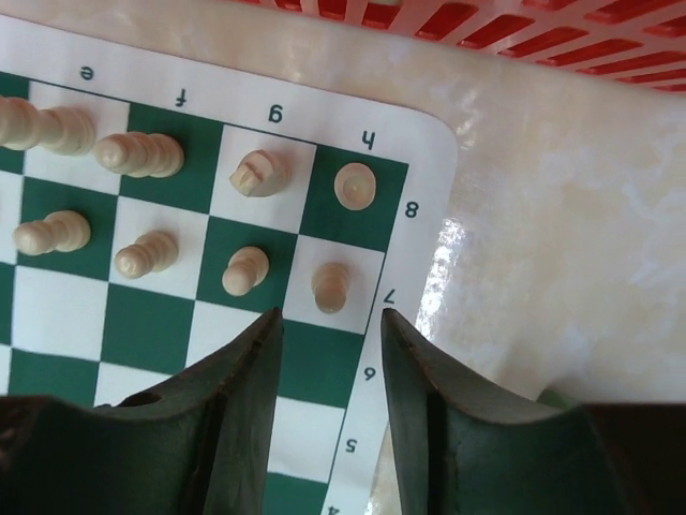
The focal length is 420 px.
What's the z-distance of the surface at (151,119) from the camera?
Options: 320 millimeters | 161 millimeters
161 millimeters
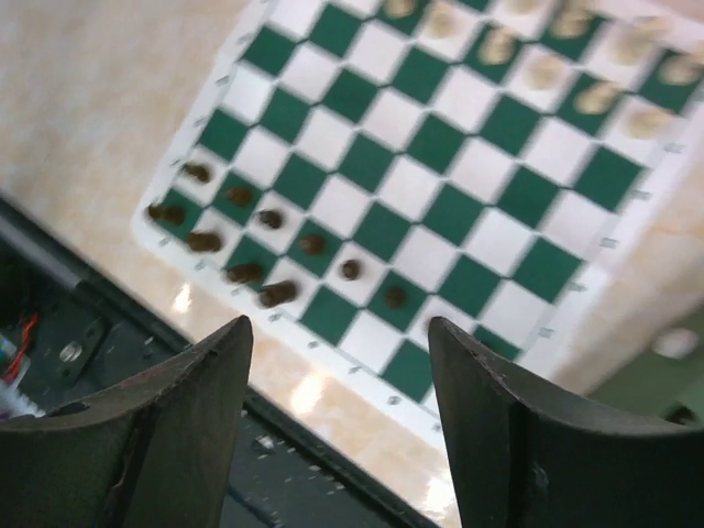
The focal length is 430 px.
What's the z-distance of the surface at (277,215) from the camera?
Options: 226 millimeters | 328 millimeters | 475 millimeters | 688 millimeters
328 millimeters
